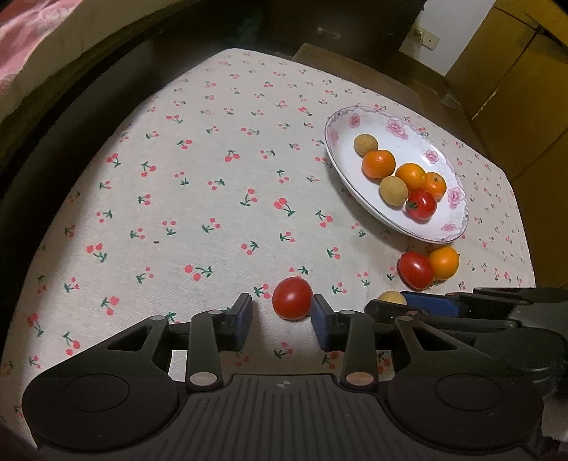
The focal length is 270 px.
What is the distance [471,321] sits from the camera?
10.6 centimetres

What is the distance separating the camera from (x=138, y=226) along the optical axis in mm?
182

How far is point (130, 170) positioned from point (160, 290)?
11.1cm

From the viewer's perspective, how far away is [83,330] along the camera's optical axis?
0.14 meters

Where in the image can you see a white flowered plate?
[341,167]

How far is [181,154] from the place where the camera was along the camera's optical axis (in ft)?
0.72

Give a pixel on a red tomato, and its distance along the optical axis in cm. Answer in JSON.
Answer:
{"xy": [292, 298], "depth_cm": 16.6}

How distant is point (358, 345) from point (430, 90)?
1641mm

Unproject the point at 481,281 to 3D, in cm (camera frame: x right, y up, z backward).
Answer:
(24.1, -5.2, -24.9)

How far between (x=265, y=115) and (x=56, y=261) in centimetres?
25.4

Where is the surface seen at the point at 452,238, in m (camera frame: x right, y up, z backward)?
(0.161, 0.000, -0.213)

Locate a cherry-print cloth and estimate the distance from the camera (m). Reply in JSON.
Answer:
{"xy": [199, 199], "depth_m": 0.207}

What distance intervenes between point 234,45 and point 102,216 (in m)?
0.76

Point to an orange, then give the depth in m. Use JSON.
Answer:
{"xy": [444, 262], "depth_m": 0.213}

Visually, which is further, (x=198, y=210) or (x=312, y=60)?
(x=312, y=60)

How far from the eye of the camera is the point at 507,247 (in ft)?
0.95

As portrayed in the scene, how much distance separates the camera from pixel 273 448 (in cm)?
3.9

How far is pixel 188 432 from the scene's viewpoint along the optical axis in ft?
0.14

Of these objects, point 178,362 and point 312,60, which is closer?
point 178,362

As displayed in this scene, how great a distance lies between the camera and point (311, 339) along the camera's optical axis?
0.18m

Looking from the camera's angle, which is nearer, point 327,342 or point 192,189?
point 327,342

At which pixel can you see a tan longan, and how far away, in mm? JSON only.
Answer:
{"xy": [391, 297], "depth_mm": 187}
